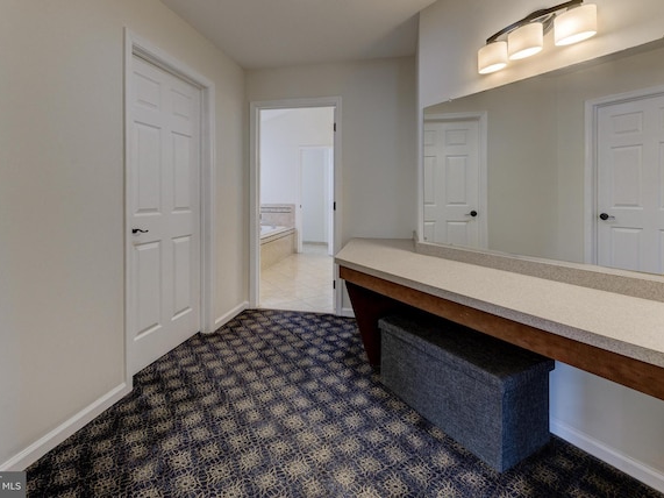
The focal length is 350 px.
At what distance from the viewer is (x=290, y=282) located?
15.0 ft

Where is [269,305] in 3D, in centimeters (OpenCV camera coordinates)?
(-65, 58, 351)

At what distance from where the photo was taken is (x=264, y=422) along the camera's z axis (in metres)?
1.60

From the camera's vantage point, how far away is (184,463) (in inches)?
52.5

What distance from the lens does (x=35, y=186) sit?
132 centimetres

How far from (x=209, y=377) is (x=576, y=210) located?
6.62 ft

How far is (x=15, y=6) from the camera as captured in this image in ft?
4.05

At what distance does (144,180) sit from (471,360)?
6.66 feet

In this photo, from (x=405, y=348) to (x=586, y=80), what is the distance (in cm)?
137

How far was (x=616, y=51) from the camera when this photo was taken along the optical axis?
129 centimetres

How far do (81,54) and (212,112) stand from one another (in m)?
1.14

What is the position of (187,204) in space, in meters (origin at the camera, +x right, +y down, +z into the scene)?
(-1.07, -0.33, 2.52)

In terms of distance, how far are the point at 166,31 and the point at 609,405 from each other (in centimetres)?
298

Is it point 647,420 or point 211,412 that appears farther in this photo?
point 211,412

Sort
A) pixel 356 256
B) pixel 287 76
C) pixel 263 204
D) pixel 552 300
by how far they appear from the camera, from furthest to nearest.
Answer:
1. pixel 263 204
2. pixel 287 76
3. pixel 356 256
4. pixel 552 300

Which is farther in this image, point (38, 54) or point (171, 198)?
point (171, 198)

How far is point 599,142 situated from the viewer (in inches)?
53.1

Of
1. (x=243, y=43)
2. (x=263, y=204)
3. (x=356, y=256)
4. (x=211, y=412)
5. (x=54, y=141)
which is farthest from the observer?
(x=263, y=204)

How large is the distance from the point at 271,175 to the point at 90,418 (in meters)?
6.15

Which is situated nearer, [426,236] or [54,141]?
[54,141]

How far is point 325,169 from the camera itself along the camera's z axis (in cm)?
808

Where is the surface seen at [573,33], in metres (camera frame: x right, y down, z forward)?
(0.94, -0.84, 1.39)

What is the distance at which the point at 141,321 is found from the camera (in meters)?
2.09
